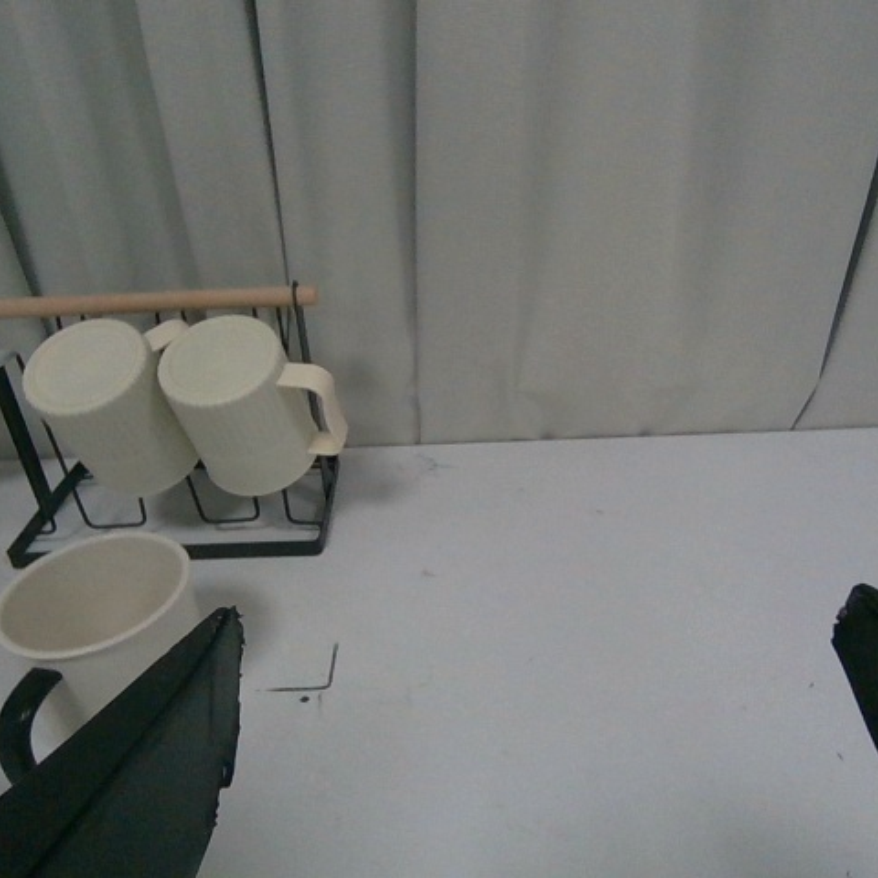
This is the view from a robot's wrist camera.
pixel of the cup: (92, 611)
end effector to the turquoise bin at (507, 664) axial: can't see any turquoise bin
